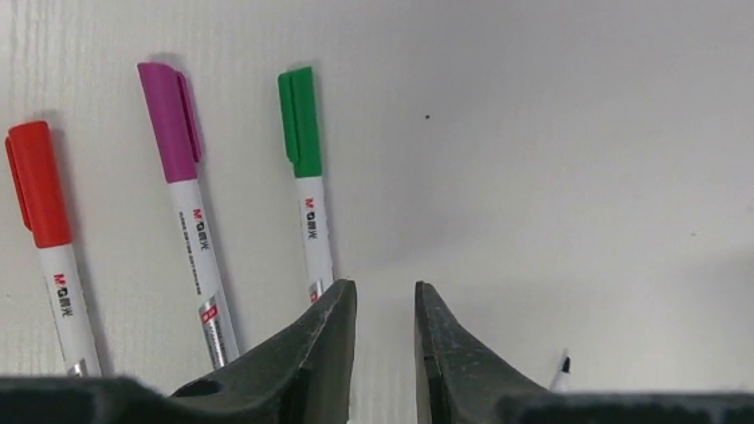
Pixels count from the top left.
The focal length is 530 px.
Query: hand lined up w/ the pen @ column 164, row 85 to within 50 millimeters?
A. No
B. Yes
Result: A
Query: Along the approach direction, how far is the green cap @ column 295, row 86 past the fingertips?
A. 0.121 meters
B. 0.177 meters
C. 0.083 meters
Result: C
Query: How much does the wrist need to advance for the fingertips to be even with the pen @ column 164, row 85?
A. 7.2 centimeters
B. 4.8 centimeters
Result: A
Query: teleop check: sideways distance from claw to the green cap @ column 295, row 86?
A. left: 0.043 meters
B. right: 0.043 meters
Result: A
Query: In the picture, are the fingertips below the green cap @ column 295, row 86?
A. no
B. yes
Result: B
